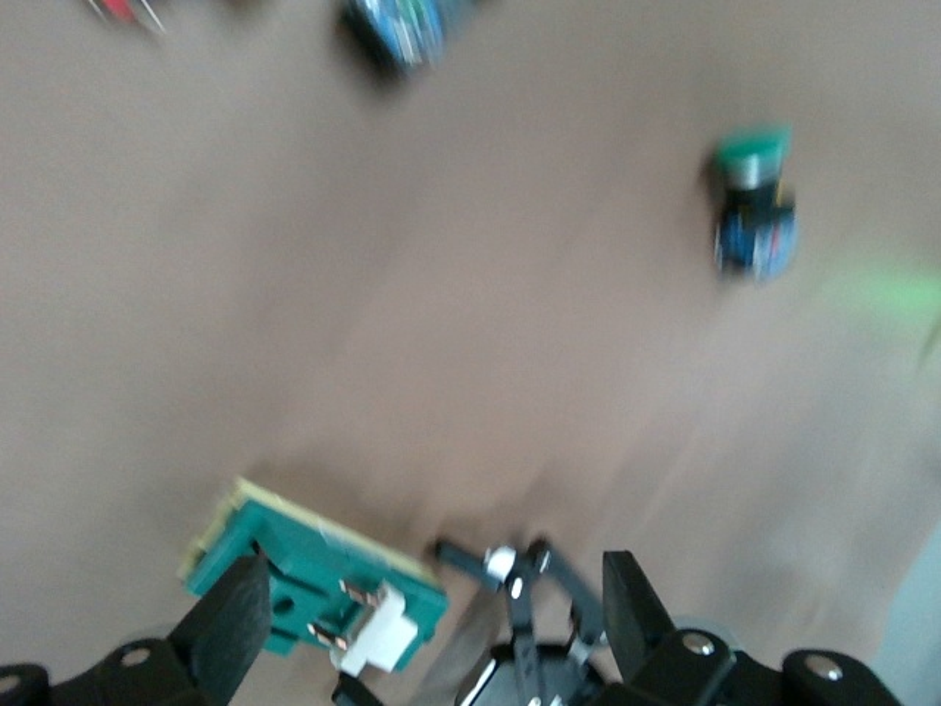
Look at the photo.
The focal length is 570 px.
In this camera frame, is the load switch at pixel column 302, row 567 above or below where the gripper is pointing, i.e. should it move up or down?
Down.
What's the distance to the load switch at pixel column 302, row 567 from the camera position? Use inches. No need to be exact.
9 inches.
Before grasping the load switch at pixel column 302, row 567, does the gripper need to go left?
Yep.
